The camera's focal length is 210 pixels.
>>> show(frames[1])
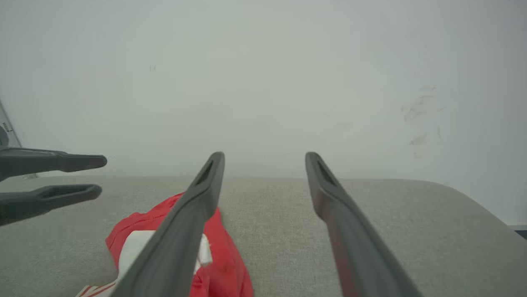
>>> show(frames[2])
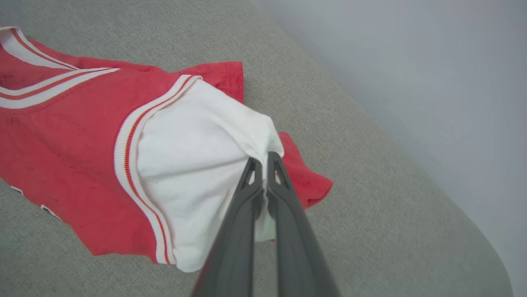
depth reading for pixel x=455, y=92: 33.1 cm.
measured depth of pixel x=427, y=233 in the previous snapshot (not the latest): 28.2 cm.
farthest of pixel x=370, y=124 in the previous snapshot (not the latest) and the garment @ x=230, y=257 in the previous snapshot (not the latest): Pixel x=370, y=124 in the previous snapshot (not the latest).
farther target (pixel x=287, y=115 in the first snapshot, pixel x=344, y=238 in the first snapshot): Pixel x=287, y=115 in the first snapshot.
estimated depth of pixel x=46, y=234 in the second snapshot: 16.0 cm.
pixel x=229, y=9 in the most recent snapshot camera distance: 28.3 cm.
